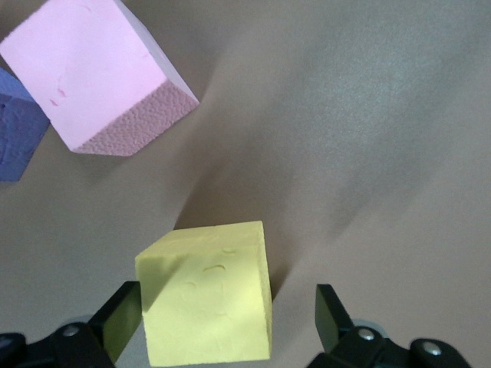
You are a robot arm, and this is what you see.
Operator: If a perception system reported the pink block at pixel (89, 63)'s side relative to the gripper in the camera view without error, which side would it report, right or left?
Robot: Left.
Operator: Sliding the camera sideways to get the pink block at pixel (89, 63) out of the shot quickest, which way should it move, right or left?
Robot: Right.
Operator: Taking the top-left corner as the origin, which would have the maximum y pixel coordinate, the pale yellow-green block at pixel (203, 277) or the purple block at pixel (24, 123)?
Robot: The pale yellow-green block.
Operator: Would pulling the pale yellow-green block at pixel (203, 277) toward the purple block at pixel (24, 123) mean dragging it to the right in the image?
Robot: No.
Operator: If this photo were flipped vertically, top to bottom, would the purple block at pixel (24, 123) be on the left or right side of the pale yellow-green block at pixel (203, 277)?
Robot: Left.
